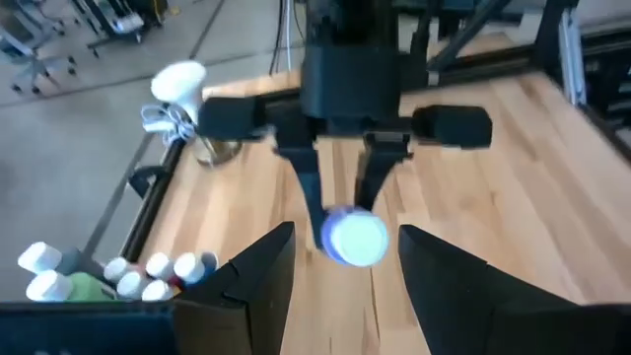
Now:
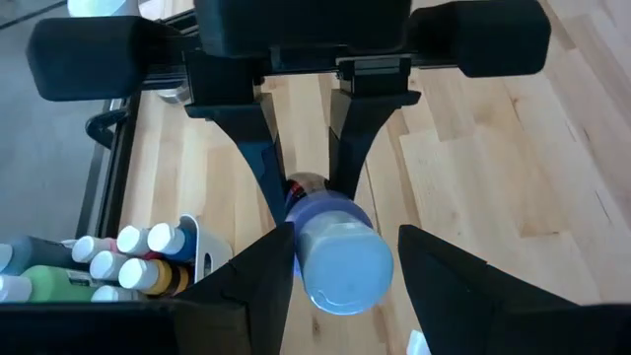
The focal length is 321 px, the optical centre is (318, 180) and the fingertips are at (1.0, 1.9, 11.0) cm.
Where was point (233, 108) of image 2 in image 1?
[300, 152]
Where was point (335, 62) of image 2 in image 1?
[363, 133]
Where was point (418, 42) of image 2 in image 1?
[414, 126]
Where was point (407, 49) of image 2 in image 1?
[408, 129]
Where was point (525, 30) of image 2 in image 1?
[476, 121]
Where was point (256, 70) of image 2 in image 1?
[314, 133]
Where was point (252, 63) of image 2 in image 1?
[312, 128]
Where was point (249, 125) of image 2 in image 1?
[309, 163]
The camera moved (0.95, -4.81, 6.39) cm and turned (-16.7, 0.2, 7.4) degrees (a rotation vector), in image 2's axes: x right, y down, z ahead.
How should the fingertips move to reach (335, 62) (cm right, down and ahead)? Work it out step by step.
In image 1: (363, 133)
Lens distortion: small
Without the rotation = (363, 133) rotated by (16.7, -0.2, -7.4) degrees = (353, 24)
Shift in y = 24 - 62 = -38 px
Pixels from centre = 24 - 180 = -156 px
Depth = (focal length * move down - pixels from centre * move ahead) / shift = (321 * (-4.81) - (-156) * 6.39) / (-38) = (-1544.01 - (-996.84)) / (-38) = -547.17 / (-38) = 14.4 cm
Right of the camera = (x - centre x) * depth / focal length = (335 - 318) * 14.4 / 321 = 0.8 cm
Down from the camera = (y - centre y) * depth / focal length = (62 - 180) * 14.4 / 321 = -5.3 cm
From the fingertips = (right, down, depth) - fingertips = (0.8, -5.3, 14.4) - (1.0, 1.9, 11.0) = (-0.2, -7.2, 3.4) cm
Would closing now pinch that exact spot? no
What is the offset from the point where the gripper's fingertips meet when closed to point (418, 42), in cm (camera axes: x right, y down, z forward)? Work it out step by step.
In image 1: (414, 126)
Lens distortion: small
Without the rotation = (414, 126) rotated by (16.7, -0.2, -7.4) degrees = (408, 8)
Shift in y = 8 - 42 = -34 px
Pixels from centre = 8 - 180 = -172 px
Depth = (focal length * move down - pixels from centre * move ahead) / shift = (321 * (-4.81) - (-172) * 6.39) / (-34) = (-1544.01 - (-1099.08)) / (-34) = -444.93 / (-34) = 13.1 cm
Right of the camera = (x - centre x) * depth / focal length = (418 - 318) * 13.1 / 321 = 4.1 cm
Down from the camera = (y - centre y) * depth / focal length = (42 - 180) * 13.1 / 321 = -5.6 cm
From the fingertips = (right, down, depth) - fingertips = (4.1, -5.6, 13.1) - (1.0, 1.9, 11.0) = (3.1, -7.5, 2.1) cm
Would closing now pinch that exact spot? no
